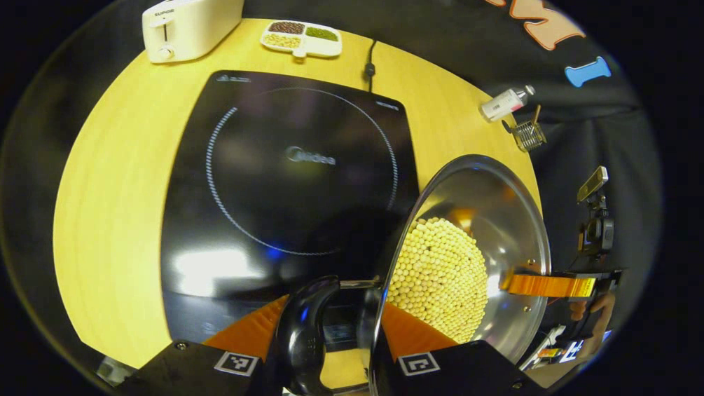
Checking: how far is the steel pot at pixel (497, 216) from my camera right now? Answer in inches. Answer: 8.2 in
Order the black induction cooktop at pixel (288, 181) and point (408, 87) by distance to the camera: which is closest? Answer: The black induction cooktop at pixel (288, 181)
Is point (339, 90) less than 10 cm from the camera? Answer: No
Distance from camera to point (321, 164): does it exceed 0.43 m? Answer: No
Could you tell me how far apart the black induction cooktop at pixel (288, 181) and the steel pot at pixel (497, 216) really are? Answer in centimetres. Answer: 22.3 cm
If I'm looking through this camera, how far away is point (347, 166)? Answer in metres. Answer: 0.230 m
